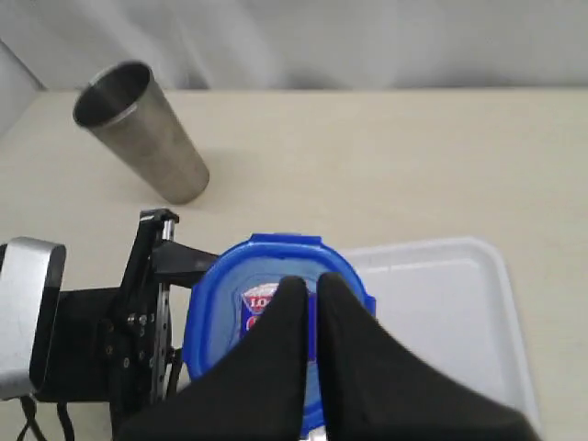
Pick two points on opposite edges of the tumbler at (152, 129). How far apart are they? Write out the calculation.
True size ≈ 16.5 cm
Edge pixels: (93, 79), (208, 177)
Apparent size = √((208 − 93)² + (177 − 79)²) = 151 px
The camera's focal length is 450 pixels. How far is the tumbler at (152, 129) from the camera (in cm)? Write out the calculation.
Distance from the camera = focal length × true size / apparent size = 450 × 16.5 / 151 = 49.2 cm
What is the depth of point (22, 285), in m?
0.222
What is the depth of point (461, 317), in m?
0.376
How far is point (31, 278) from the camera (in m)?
0.224
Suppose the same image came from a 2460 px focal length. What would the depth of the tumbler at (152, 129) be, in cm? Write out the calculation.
Distance from the camera = focal length × true size / apparent size = 2460 × 16.5 / 151 = 268.8 cm
